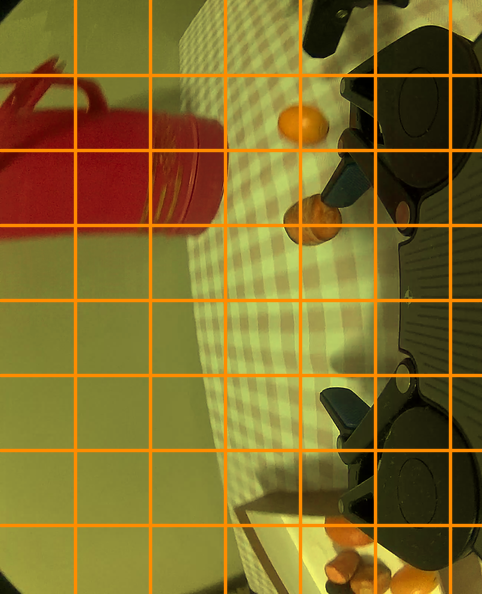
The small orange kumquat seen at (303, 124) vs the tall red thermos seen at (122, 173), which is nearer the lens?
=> The small orange kumquat
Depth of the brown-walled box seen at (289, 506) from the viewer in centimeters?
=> 17.3 centimetres
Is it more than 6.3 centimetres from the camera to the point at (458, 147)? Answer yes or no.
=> No
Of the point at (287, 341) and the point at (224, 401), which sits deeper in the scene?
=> The point at (224, 401)
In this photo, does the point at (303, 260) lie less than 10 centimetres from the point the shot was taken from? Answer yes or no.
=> No
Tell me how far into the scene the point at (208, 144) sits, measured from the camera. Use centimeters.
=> 24.7 centimetres
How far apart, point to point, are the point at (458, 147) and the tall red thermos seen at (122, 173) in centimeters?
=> 25.1 centimetres
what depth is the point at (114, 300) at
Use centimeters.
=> 33.0 centimetres
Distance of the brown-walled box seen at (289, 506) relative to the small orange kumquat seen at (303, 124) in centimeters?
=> 27.3 centimetres
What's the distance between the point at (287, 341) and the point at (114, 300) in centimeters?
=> 24.2 centimetres
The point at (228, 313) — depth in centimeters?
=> 28.0 centimetres
